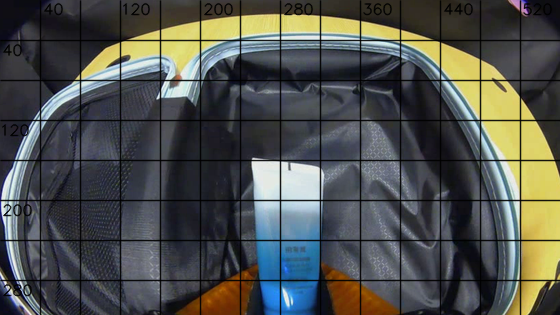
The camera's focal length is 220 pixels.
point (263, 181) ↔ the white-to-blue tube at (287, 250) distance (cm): 4.0
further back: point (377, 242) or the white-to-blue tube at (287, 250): point (377, 242)
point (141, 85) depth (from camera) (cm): 16.9
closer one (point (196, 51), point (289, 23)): point (196, 51)
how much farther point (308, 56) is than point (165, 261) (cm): 9.8
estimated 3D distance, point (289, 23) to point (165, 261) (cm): 41.5
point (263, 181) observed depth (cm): 10.0
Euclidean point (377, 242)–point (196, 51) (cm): 35.1
